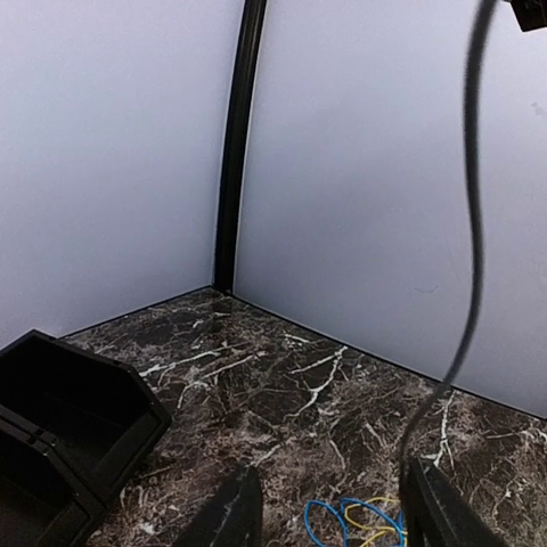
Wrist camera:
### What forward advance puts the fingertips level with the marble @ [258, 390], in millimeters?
294 millimeters

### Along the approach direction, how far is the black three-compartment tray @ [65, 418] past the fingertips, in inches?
7.0 inches

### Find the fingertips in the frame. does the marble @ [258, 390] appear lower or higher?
higher

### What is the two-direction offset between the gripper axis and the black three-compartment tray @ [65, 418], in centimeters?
left: 27.8 centimeters, down: 18.6 centimeters

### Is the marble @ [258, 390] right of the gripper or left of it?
left

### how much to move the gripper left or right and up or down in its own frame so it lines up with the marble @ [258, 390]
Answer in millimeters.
left: 85 millimeters, down: 223 millimeters

